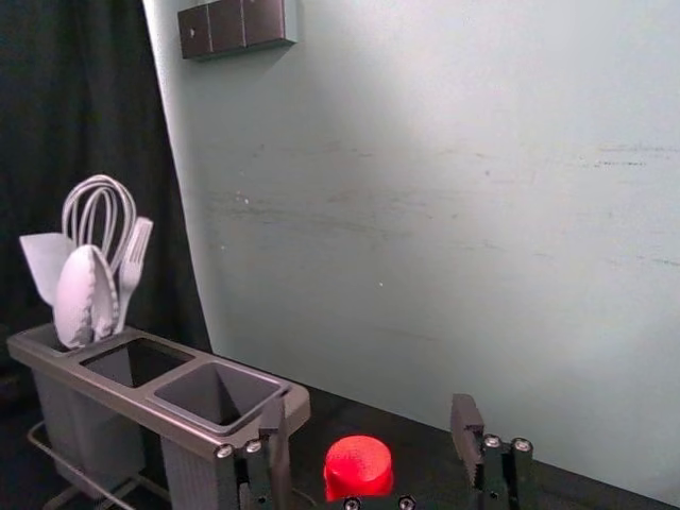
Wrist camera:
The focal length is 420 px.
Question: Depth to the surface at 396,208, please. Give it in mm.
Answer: about 732 millimeters

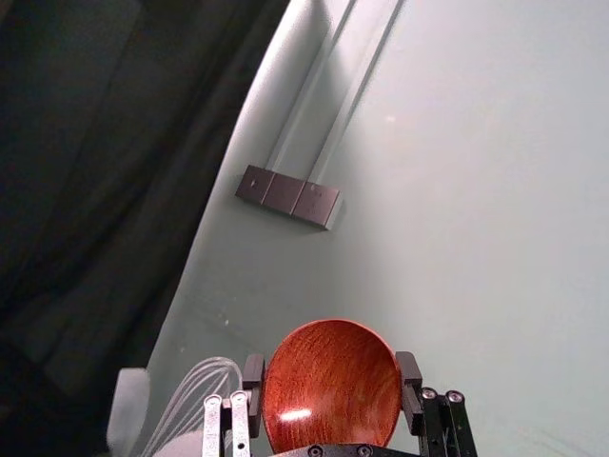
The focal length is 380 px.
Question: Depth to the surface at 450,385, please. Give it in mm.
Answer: about 678 millimeters

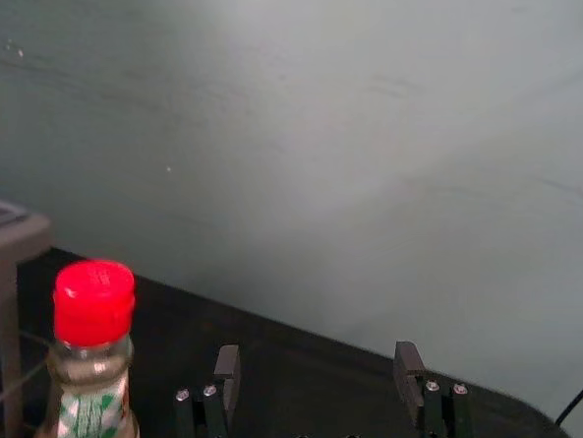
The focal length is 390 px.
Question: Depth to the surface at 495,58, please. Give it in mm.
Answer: about 566 millimeters

